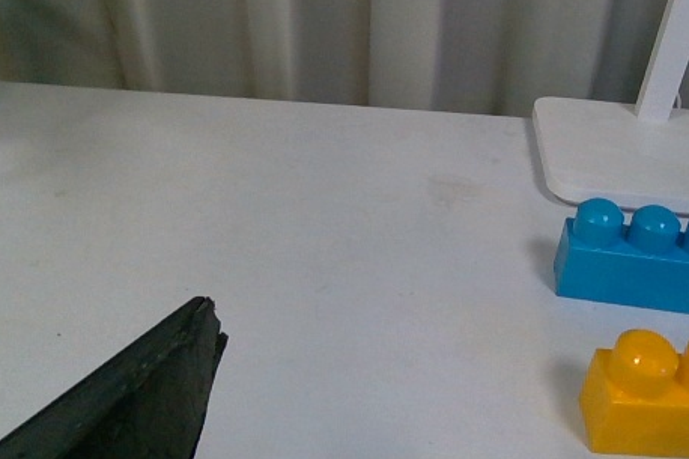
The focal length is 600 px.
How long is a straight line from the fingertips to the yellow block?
Right now, the yellow block is 19.1 centimeters from the gripper tips.
